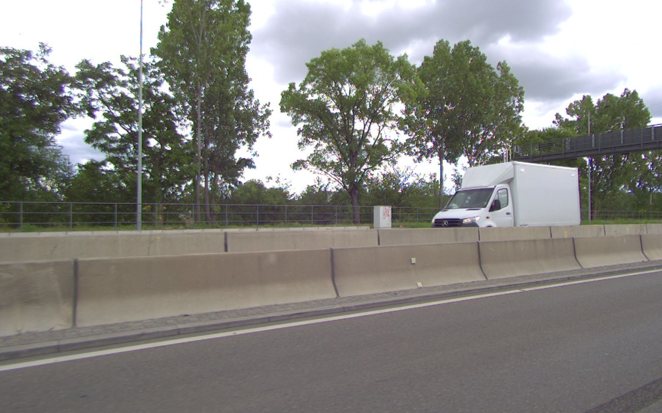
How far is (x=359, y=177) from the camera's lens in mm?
34836

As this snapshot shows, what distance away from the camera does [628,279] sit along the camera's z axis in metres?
8.81

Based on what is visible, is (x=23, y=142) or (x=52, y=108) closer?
(x=23, y=142)

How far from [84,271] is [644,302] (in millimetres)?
8107

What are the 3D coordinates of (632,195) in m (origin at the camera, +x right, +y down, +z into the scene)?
(51.43, -1.76, 71.99)

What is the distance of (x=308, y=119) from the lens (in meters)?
37.0

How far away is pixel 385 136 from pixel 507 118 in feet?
49.5

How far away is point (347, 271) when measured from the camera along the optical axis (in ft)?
21.9

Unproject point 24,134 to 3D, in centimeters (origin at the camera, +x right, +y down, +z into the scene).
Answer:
(-1586, -358, 2065)

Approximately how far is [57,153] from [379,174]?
27.3 meters

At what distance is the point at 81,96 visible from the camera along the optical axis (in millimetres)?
24151

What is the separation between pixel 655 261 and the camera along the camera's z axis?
11.3 m

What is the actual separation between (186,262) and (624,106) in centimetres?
6647

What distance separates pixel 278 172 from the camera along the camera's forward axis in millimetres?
35660

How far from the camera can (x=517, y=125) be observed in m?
45.4

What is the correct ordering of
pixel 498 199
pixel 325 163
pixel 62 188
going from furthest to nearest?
pixel 325 163 > pixel 62 188 > pixel 498 199

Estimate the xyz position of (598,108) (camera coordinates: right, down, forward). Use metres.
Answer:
(36.45, -12.90, 57.26)

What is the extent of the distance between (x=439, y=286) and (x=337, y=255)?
6.41ft

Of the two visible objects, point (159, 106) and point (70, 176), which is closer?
point (159, 106)

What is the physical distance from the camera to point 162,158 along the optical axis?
1133 inches

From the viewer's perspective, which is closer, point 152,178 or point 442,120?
point 152,178

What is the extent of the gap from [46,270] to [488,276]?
7391 mm

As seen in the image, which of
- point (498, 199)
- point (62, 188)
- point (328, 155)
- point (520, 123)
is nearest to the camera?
point (498, 199)
